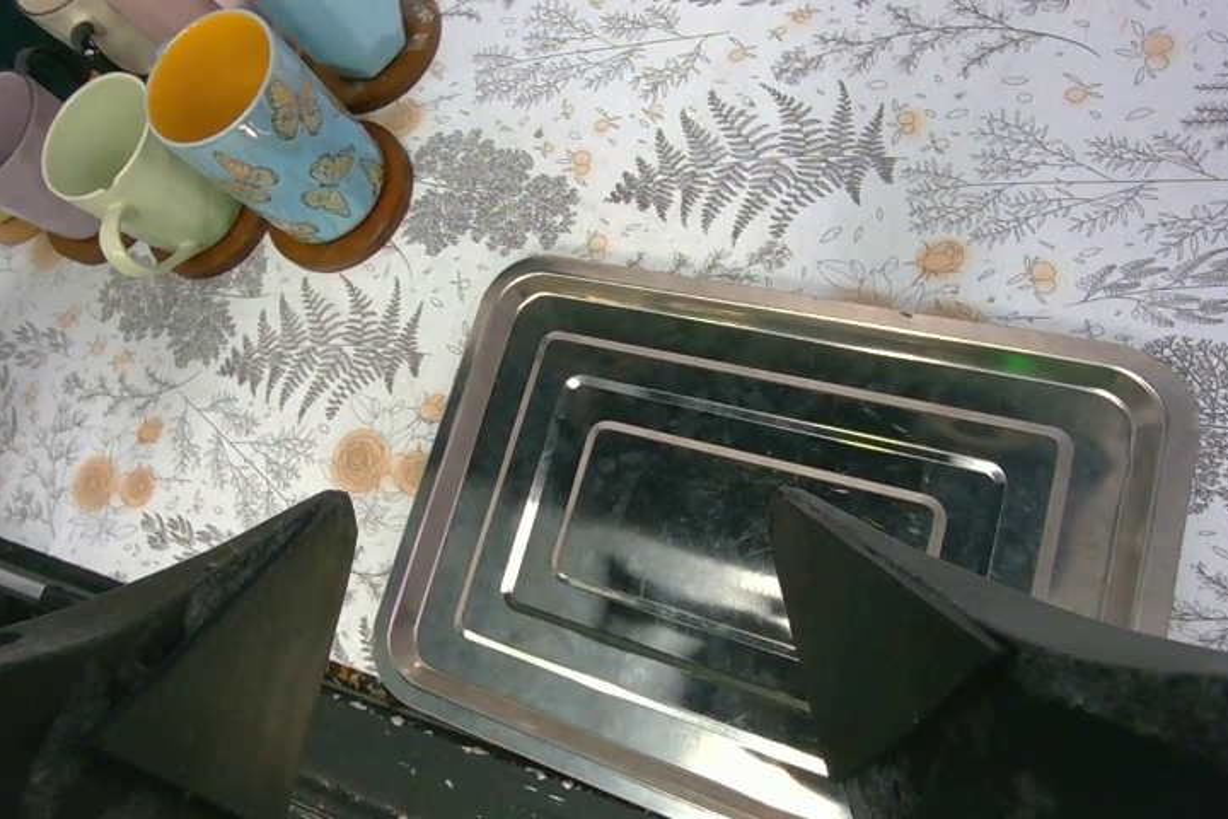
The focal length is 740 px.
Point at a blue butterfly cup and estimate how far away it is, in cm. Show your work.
Position in the image: (248, 118)
Endpoints: (217, 180), (318, 79)
Apparent size = √((318 − 217)² + (180 − 79)²) = 143 px
Real size ≈ 7.8 cm
Depth = focal length × real size / apparent size = 740 × 7.8 / 143 = 40.4 cm
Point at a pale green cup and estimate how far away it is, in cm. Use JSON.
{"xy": [82, 157], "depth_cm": 47.1}
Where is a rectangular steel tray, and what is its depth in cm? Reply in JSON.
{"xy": [660, 393], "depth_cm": 39.6}
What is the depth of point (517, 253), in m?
0.45
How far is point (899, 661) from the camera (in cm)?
9.3
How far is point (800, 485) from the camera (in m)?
0.36
